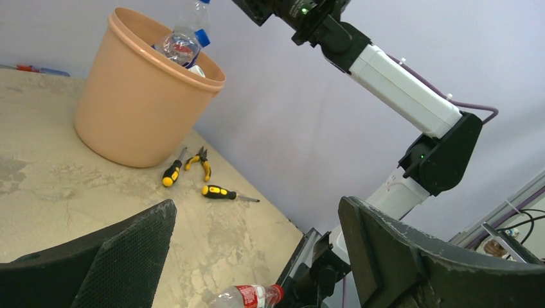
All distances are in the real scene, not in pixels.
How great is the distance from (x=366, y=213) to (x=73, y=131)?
2.044ft

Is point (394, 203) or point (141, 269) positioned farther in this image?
point (394, 203)

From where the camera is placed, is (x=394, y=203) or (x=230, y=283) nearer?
(x=394, y=203)

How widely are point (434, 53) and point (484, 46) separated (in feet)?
0.339

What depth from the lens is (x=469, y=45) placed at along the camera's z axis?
64.4 centimetres

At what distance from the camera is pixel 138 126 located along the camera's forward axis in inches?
20.18

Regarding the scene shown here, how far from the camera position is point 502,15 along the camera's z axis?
0.611m

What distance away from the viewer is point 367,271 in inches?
4.28

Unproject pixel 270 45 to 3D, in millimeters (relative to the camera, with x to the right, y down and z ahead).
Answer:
(-15, -326, 825)

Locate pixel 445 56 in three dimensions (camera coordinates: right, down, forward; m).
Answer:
(0.411, -0.239, 0.665)

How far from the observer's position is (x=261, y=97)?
33.82 inches

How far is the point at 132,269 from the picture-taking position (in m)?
0.097

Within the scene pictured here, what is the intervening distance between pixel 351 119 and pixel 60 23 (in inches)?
28.89

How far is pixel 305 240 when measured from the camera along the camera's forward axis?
80.9 cm

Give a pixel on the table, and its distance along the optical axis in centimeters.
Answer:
[58,192], 42.7 centimeters

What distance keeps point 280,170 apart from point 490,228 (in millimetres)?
544

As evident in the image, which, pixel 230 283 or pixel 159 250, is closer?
pixel 159 250

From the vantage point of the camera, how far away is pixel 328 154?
0.814m
